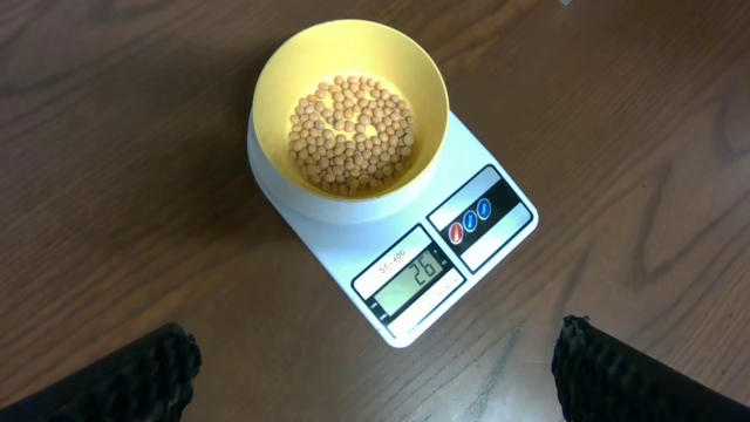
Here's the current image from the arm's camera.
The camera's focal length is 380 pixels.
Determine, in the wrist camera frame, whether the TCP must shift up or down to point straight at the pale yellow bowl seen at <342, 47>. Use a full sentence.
In my own camera frame, to point at the pale yellow bowl seen at <342, 47> I have to go up.
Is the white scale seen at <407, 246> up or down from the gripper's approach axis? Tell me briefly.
You'd move down.
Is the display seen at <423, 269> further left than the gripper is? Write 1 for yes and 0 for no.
0
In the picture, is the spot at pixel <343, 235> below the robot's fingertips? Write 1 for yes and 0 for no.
0.
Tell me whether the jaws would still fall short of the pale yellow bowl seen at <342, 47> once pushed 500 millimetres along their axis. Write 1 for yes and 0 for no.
0
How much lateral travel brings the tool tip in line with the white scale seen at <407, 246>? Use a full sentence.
Centering the tool tip on the white scale seen at <407, 246> calls for a sideways translation of 21 millimetres right.
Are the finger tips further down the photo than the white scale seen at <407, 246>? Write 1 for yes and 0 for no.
1.
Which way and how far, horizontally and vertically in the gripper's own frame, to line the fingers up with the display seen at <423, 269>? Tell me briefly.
Shift 33 millimetres right and 87 millimetres down.
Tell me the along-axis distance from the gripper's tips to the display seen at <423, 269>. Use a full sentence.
Moving straight along its axis, the tool tip reaches the level of the display seen at <423, 269> after 160 millimetres.
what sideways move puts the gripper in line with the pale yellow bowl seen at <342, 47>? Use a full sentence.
In the left-right direction, the pale yellow bowl seen at <342, 47> is displaced from the claw by 24 millimetres left.
